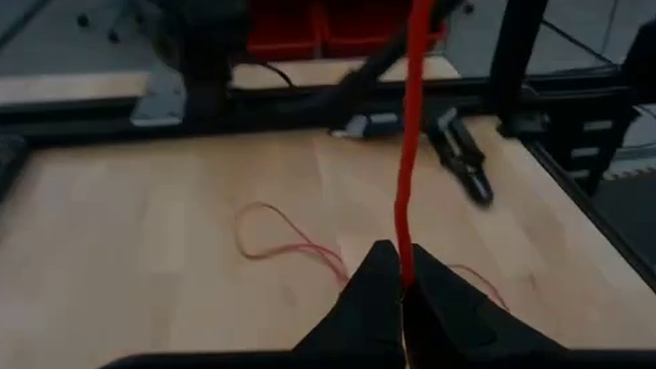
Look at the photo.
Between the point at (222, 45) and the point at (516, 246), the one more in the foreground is the point at (516, 246).
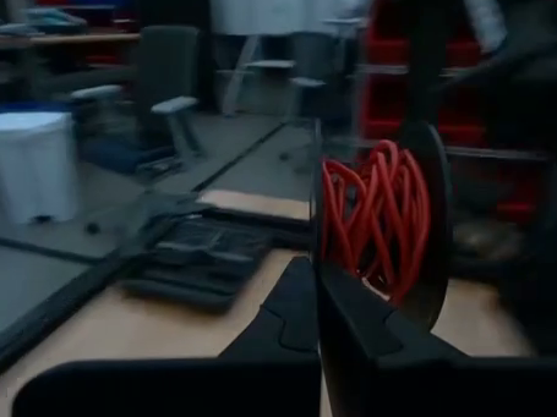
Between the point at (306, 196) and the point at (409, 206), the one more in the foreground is the point at (409, 206).
